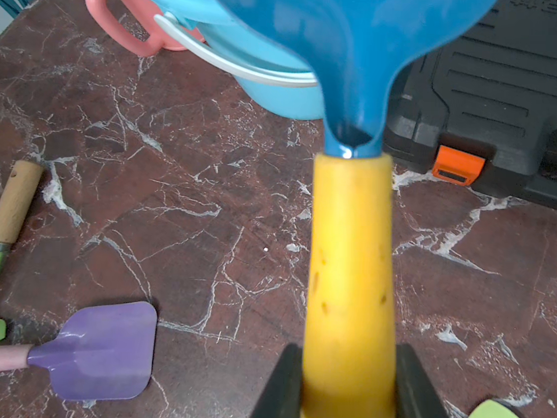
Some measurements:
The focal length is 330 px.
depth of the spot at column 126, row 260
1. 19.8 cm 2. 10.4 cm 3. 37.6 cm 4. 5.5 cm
3

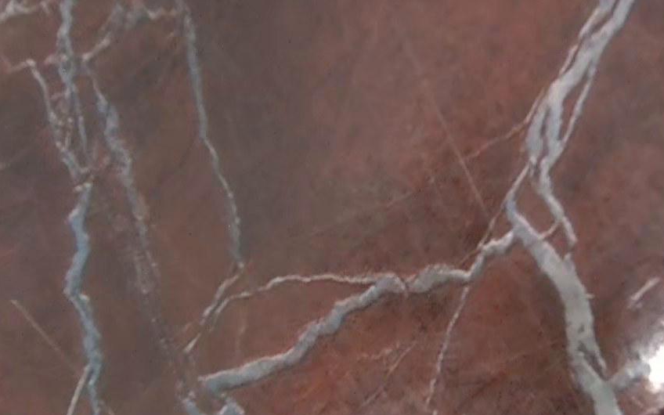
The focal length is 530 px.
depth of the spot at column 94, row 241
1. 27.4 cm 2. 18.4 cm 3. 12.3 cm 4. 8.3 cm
3

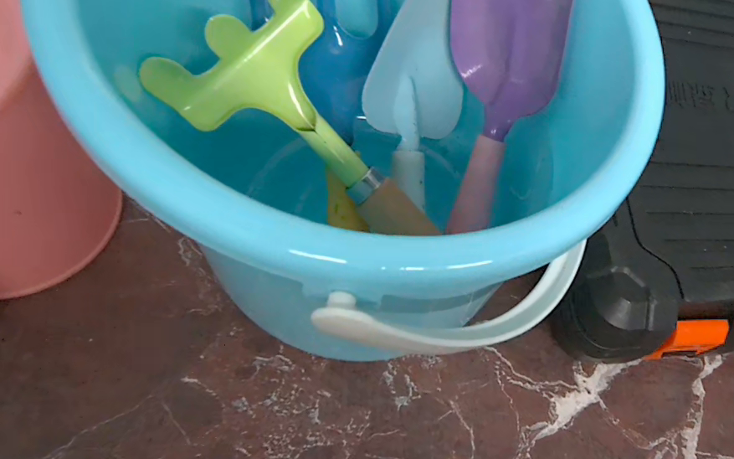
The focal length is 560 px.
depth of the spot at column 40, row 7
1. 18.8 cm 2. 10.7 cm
1

